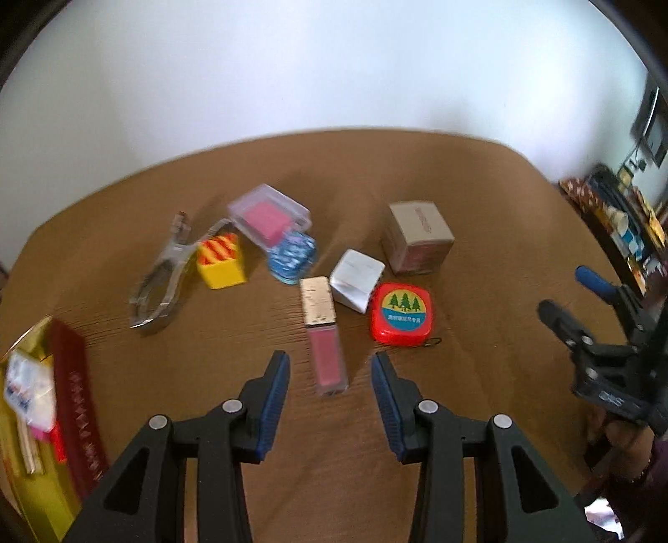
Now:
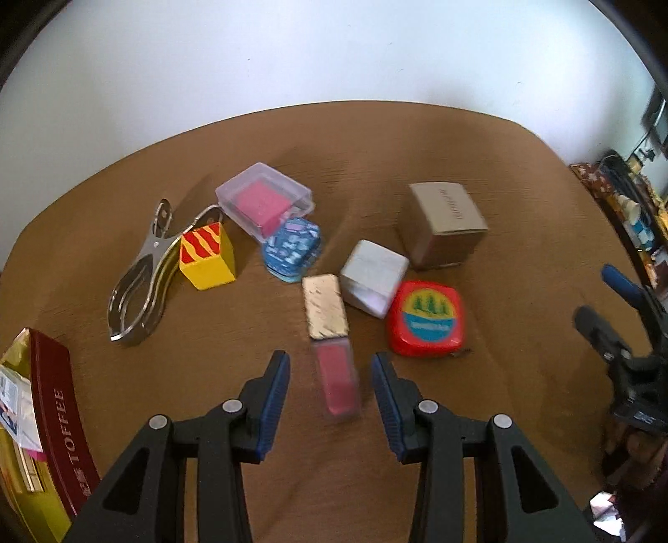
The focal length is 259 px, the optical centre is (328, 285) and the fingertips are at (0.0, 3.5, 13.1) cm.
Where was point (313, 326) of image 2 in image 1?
[308, 316]
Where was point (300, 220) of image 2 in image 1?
[299, 234]
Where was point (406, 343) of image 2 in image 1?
[384, 331]
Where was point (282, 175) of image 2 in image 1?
[285, 196]
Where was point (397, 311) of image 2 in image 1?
[376, 306]
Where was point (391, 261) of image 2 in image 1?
[372, 266]
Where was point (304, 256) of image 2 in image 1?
[302, 262]
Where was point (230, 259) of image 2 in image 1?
[241, 264]
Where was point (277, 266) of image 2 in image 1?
[280, 270]
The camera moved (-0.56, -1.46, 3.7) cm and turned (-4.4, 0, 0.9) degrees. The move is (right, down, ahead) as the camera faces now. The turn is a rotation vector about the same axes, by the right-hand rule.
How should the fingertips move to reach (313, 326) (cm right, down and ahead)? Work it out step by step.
In image 1: (308, 316)
Lens distortion: small
Without the rotation = (308, 316) rotated by (4.4, 0, -0.9) degrees = (308, 296)
Parallax in y = 296 − 326 = -30 px
Pixels from centre = 296 − 285 = 11 px
Depth = (focal length × move down − pixels from centre × move ahead) / parallax = (259 × (-1.46) − 11 × 3.7) / (-30) = (-378.14 − 40.7) / (-30) = -418.84 / (-30) = 14.0 cm
Right of the camera = (x − centre x) × depth / focal length = (313 − 328) × 14.0 / 259 = -0.8 cm
Down from the camera = (y − centre y) × depth / focal length = (326 − 285) × 14.0 / 259 = 2.2 cm
From the fingertips = (right, down, depth) − fingertips = (-0.8, 2.2, 14.0) − (0.0, 3.5, 13.1) = (-0.8, -1.3, 0.9) cm
Would the fingertips close on that exact spot? maybe
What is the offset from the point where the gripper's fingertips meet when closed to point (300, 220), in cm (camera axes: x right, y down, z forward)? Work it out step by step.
In image 1: (299, 234)
Lens distortion: small
Without the rotation = (299, 234) rotated by (4.4, 0, -0.9) degrees = (297, 213)
Parallax in y = 213 − 220 = -7 px, too small to triangulate
Depth ≈ 17.4 cm
Right of the camera = (x − centre x) × depth / focal length = (300 − 328) × 17.4 / 259 = -1.9 cm
Down from the camera = (y − centre y) × depth / focal length = (220 − 285) × 17.4 / 259 = -4.4 cm
From the fingertips = (right, down, depth) − fingertips = (-1.9, -4.4, 17.4) − (0.0, 3.5, 13.1) = (-1.9, -7.9, 4.3) cm
Would the fingertips close on that exact spot? no
